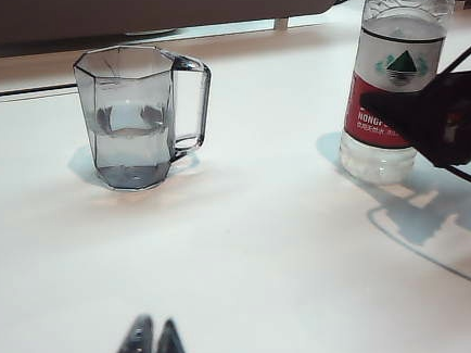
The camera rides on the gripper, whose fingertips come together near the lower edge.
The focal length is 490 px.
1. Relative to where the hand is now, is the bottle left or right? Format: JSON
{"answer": "right"}
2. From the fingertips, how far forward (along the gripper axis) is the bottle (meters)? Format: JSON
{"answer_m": 0.304}
